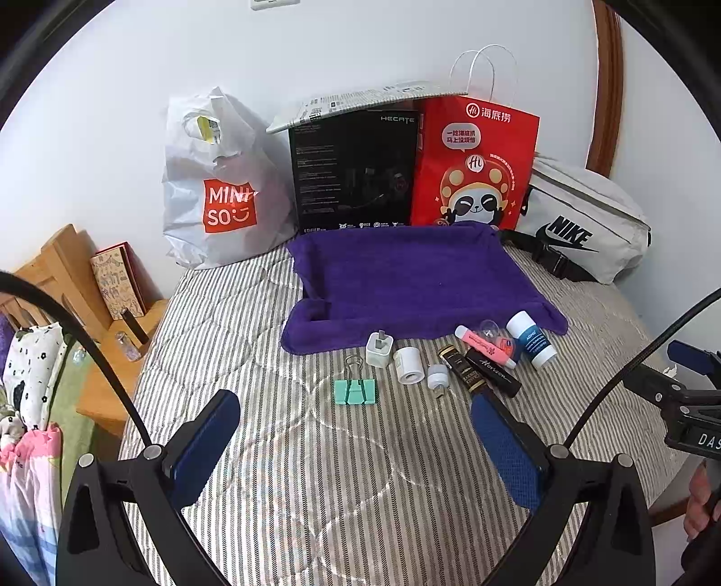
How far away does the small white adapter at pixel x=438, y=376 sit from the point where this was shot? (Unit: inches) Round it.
11 inches.
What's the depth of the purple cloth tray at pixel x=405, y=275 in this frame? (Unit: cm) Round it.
42 centimetres.
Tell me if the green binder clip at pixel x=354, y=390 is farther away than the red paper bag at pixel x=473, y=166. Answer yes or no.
No.
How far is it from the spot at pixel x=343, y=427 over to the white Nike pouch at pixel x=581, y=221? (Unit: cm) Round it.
55 centimetres.
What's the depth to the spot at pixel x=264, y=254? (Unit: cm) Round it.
47 centimetres.
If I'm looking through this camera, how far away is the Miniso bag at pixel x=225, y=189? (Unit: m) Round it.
0.35 metres.
